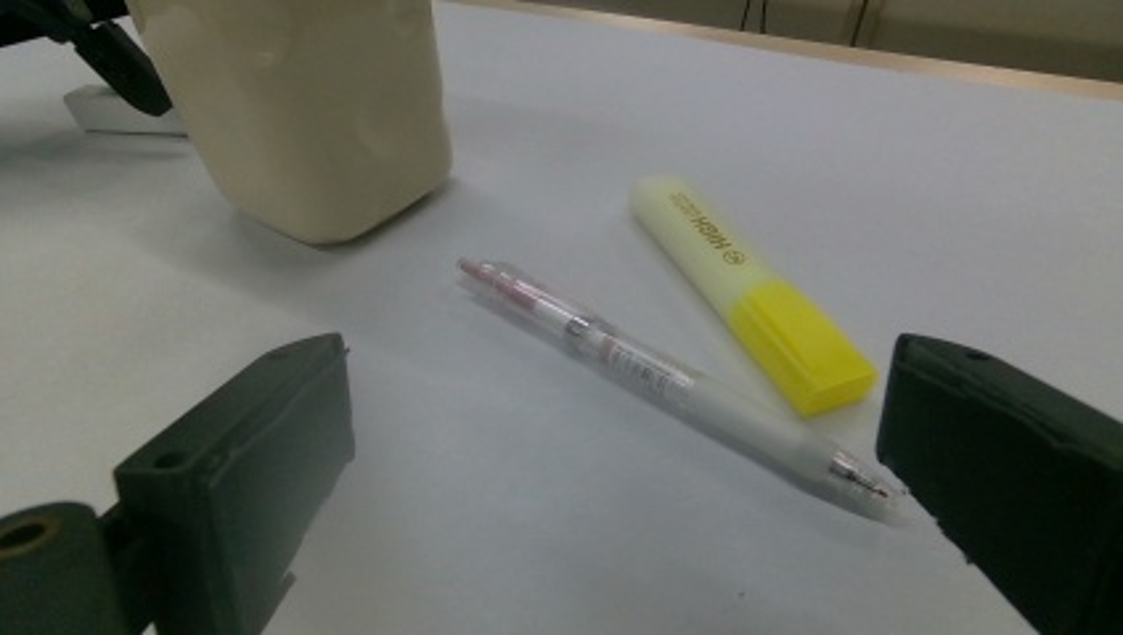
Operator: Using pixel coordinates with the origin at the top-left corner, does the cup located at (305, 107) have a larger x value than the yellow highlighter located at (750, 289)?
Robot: No
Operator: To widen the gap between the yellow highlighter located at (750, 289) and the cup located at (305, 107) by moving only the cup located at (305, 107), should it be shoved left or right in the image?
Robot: Left
